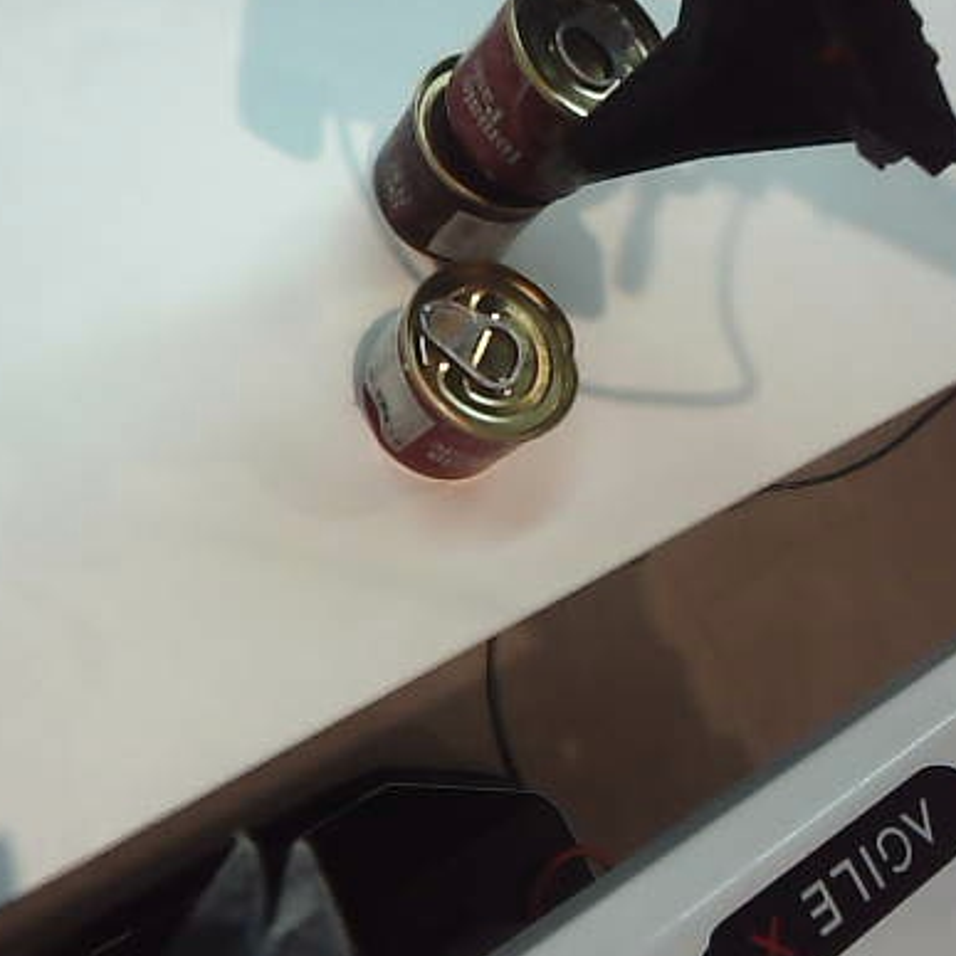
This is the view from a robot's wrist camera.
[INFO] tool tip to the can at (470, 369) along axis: 21cm
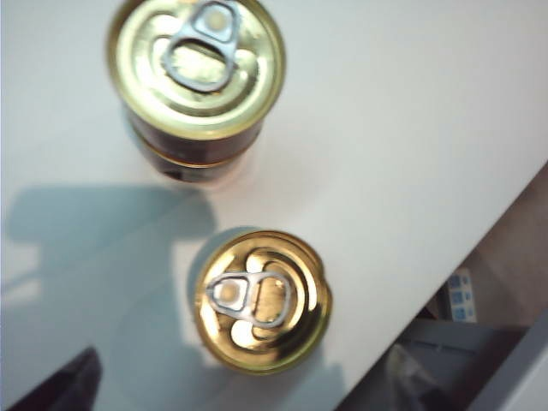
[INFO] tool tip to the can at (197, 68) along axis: 6cm
